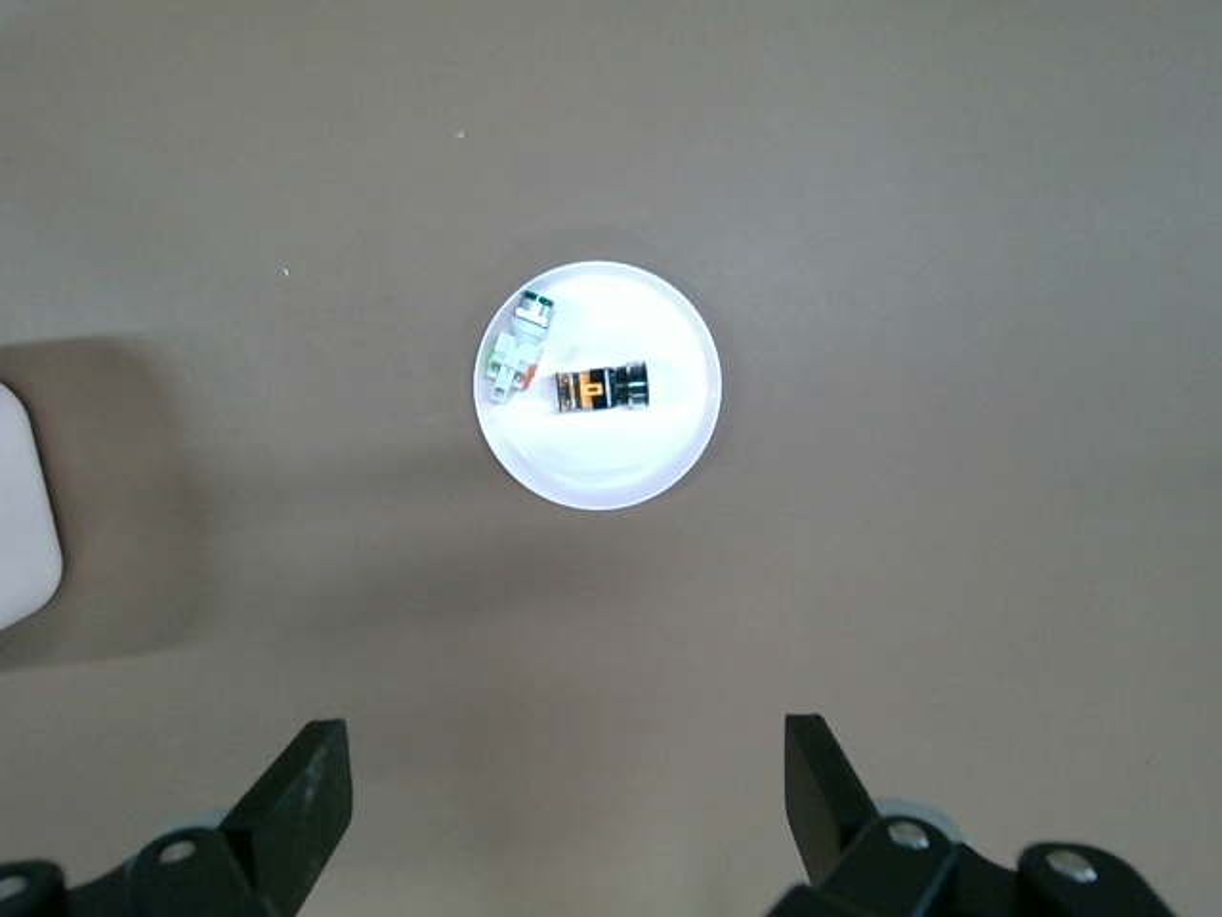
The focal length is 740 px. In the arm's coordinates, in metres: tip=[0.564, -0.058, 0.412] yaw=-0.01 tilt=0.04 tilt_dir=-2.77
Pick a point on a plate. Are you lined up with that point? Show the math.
Plate: at (587, 459)
Spot straight below the gripper: (616, 468)
Offset right in the picture ≈ -0.022 m
Offset up in the picture ≈ 0.008 m
Picture right, in the arm's axes = (cos(yaw), sin(yaw)) = (cos(-0.01), sin(-0.01)) = (1.000, -0.010)
Picture up, in the arm's axes = (-sin(yaw), cos(yaw)) = (0.010, 1.000)
Move = offset right × picture right + offset up × picture up = -0.022 × (1.000, -0.010) + 0.008 × (0.010, 1.000) = (-0.022, 0.008) m
New position = tip + move = (0.564, -0.058) + (-0.022, 0.008) = (0.542, -0.050) m
Distance to move = √((-0.022)² + 0.008²) = 0.023 m
Lined up (within 0.02 m)? 0.023 ≥ 0.02, so no
